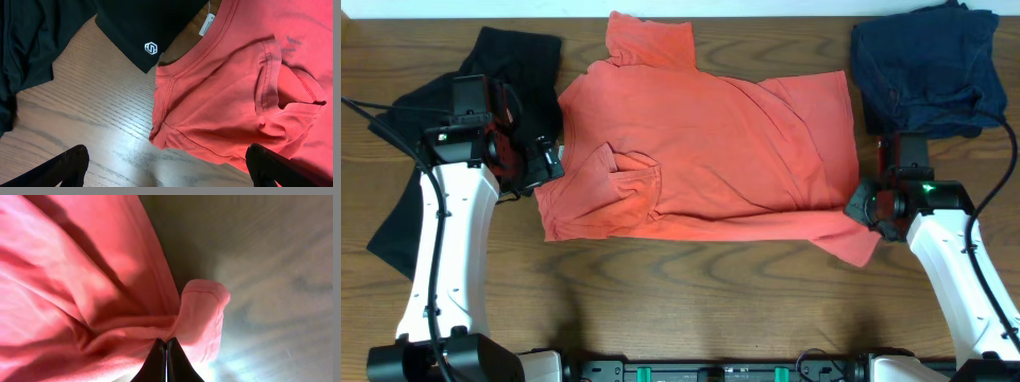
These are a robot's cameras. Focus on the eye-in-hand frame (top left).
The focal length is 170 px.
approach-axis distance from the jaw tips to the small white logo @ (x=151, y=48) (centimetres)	16.8
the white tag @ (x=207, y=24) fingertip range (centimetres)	20.4
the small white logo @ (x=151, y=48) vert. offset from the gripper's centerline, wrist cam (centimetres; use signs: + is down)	-2.5
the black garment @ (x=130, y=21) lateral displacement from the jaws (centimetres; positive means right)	-5.0
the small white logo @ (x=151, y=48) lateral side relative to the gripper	left
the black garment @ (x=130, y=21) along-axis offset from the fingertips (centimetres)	17.6
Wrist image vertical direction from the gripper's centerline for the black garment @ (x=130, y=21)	up
